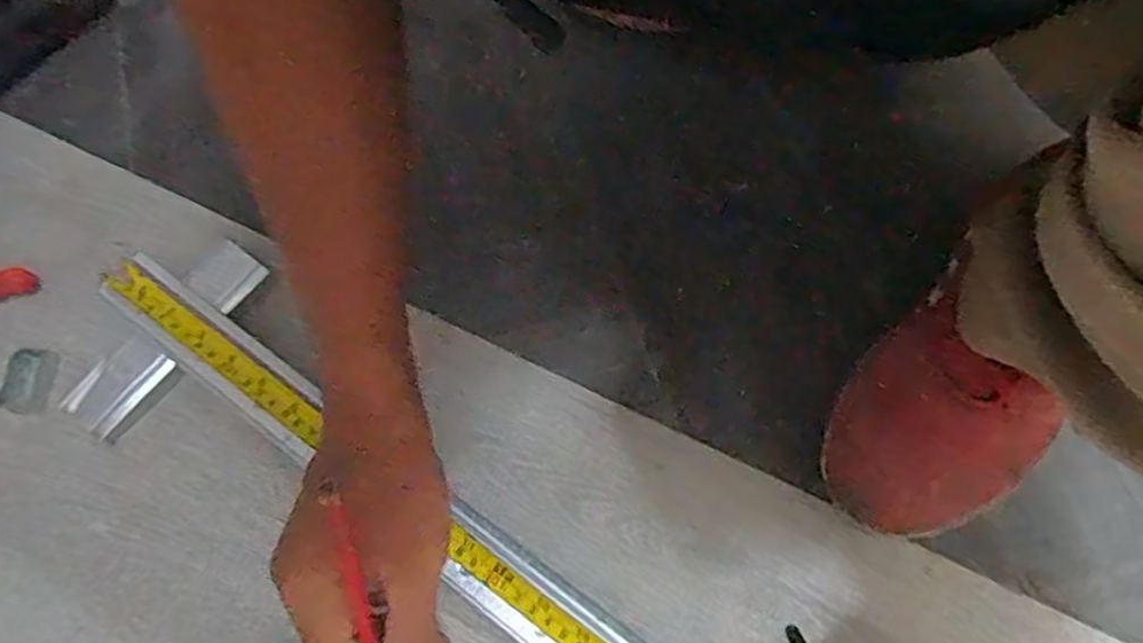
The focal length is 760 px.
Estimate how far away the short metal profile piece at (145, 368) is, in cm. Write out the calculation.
Edges: (253, 255), (84, 425)
Actual size ~ 15.5 cm
Size in the image = sqrt((253 - 84)**2 + (425 - 255)**2) = 240 px
Depth = focal length * actual size / size in the image = 760 * 15.5 / 240 = 49.1 cm
